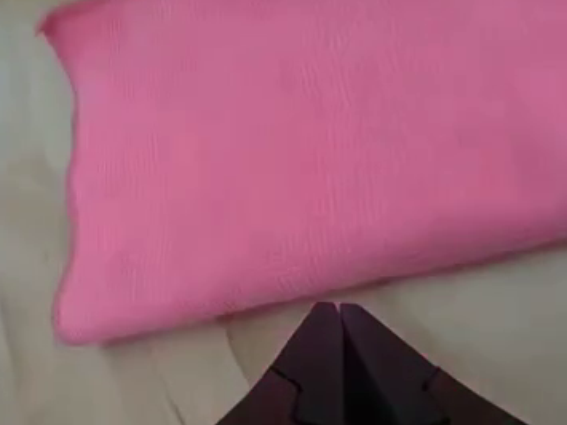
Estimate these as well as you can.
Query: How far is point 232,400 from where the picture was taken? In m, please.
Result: Somewhere near 0.149 m.
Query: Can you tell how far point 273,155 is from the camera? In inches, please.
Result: Depth: 5.9 in.
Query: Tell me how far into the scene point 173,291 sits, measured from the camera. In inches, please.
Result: It's 6.1 in away.
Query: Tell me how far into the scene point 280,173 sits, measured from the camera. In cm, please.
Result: I'd say 14.8 cm.
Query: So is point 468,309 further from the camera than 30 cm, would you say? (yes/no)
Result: no
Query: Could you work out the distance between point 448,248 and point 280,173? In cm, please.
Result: It's about 5.1 cm.
